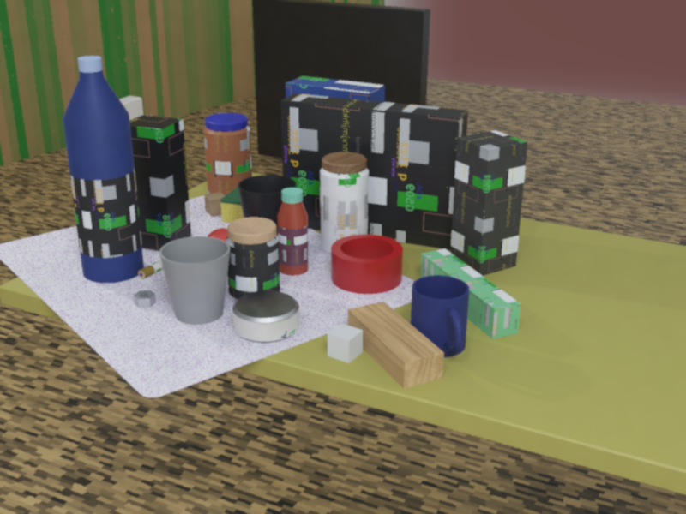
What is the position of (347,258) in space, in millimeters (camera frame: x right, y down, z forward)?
(7, 2, 1206)

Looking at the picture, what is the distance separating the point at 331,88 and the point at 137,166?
1.222ft

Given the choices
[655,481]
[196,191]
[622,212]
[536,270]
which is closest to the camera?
[655,481]

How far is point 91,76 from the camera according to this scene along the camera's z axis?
114.9cm

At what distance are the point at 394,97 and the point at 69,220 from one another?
57.64 inches

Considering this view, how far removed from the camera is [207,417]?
2.205 m

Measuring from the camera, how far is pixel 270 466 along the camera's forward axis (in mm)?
2026

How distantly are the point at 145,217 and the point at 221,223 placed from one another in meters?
0.160

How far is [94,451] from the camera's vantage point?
2.077 meters

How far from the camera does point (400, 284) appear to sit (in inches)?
48.81

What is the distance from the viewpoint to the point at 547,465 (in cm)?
203.3

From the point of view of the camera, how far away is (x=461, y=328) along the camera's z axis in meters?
1.005

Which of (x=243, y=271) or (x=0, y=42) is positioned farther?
(x=0, y=42)

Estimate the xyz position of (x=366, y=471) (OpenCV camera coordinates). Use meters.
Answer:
(0.055, 0.497, 2.010)

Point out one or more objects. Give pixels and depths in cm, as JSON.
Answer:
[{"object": "box", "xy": [483, 295], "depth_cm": 111.4}]

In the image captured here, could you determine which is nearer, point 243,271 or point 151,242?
point 243,271

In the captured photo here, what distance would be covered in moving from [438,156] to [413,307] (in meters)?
0.331

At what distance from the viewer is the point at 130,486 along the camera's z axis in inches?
77.13
